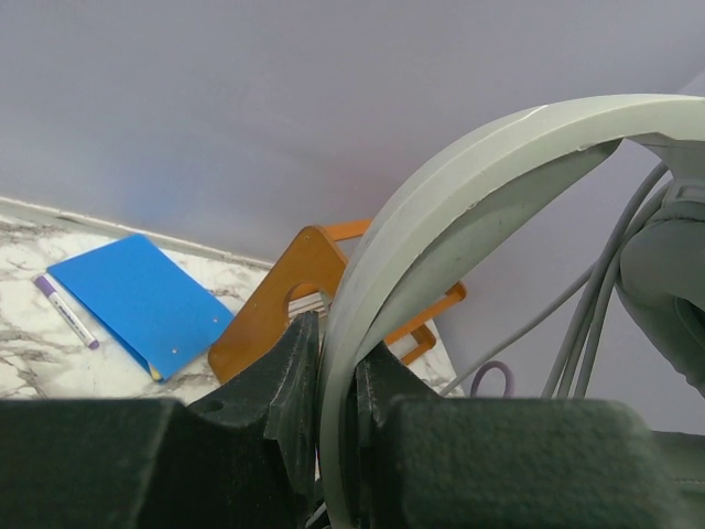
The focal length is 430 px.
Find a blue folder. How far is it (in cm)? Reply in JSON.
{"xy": [165, 319], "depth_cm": 63.2}
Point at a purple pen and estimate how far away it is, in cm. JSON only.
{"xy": [42, 283], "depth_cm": 56.9}
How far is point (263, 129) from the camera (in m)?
0.637
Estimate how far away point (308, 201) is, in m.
0.770
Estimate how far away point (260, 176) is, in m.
0.703
